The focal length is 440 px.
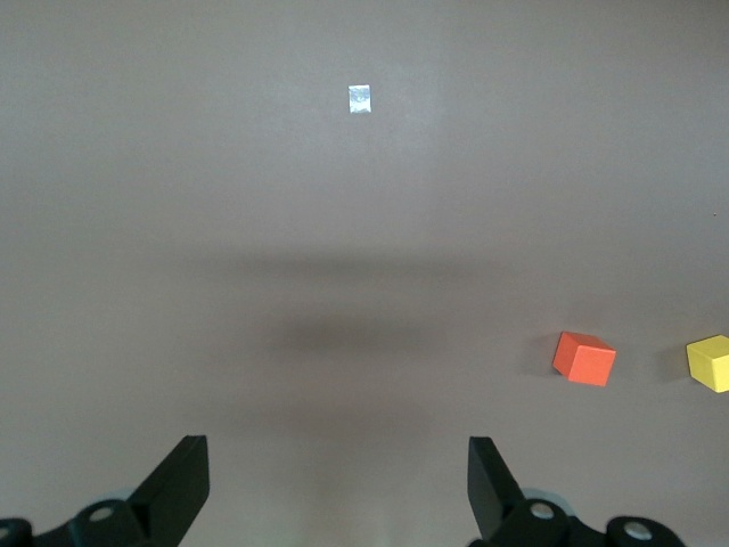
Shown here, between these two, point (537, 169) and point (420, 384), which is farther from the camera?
point (420, 384)

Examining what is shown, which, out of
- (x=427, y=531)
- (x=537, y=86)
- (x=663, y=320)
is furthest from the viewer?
(x=427, y=531)

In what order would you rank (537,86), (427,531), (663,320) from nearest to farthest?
(537,86) → (663,320) → (427,531)

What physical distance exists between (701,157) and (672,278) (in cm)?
15.2

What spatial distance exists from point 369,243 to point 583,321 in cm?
30.1

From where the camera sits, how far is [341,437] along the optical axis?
606mm

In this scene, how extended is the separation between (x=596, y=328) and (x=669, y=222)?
0.524 feet

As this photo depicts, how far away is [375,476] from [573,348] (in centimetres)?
32.2

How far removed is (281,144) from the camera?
0.517 meters

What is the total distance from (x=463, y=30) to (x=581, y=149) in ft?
0.650

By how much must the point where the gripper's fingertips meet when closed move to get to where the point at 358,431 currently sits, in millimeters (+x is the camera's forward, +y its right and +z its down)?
(440, -3, 147)

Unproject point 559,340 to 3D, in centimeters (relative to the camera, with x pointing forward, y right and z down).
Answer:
(58.2, 25.4, 8.2)

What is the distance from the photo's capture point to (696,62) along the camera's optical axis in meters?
0.508

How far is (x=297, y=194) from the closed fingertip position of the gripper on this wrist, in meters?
0.408

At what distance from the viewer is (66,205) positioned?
0.526m

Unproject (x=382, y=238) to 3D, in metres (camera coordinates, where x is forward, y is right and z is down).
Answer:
(0.545, 0.017, -0.049)

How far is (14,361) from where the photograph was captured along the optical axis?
1.864 feet

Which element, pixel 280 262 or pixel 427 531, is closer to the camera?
pixel 280 262

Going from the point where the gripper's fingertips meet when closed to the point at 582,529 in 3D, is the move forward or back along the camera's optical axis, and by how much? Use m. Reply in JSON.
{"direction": "back", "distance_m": 0.060}

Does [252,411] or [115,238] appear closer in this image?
[115,238]

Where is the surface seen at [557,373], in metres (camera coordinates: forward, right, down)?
(0.593, 0.256, 0.128)

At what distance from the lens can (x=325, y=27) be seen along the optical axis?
0.490m

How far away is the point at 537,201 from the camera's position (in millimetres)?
540

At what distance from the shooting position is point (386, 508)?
63.4 cm

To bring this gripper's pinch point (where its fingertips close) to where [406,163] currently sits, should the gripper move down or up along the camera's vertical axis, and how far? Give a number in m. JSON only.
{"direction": "up", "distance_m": 0.199}

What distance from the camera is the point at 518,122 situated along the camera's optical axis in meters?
0.518

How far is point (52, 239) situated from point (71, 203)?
52 mm
